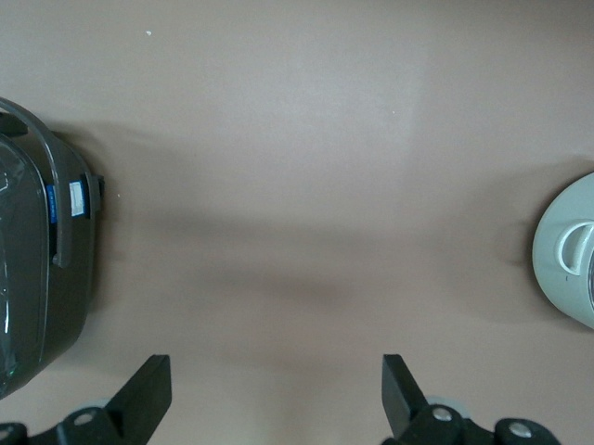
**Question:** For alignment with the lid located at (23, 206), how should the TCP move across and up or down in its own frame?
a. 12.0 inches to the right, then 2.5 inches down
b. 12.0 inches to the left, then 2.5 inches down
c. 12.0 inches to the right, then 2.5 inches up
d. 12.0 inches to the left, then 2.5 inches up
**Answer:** d

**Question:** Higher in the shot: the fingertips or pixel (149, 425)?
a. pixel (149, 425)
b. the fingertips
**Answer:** b

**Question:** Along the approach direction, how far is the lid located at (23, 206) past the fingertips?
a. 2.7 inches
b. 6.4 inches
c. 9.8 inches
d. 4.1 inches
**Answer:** c

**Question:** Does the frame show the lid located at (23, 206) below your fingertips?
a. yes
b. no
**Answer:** b

